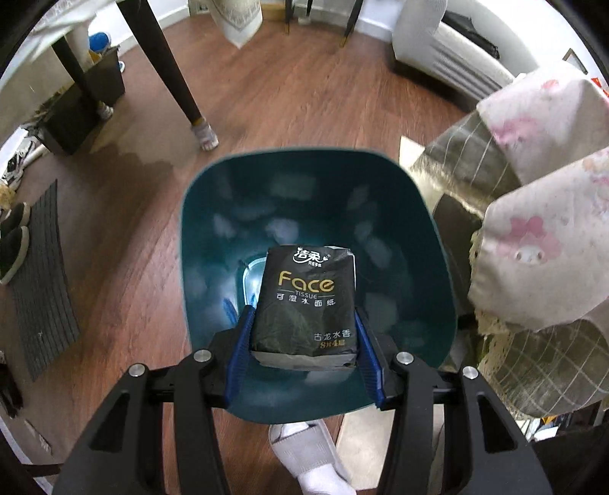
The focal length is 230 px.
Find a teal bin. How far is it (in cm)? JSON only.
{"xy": [213, 213], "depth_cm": 23.2}
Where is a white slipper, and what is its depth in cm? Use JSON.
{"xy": [308, 453], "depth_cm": 29.7}
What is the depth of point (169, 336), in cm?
38.5
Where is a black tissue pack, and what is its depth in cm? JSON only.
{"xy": [306, 305], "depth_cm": 11.6}
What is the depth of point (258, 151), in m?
0.192
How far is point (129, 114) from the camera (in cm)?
53.6
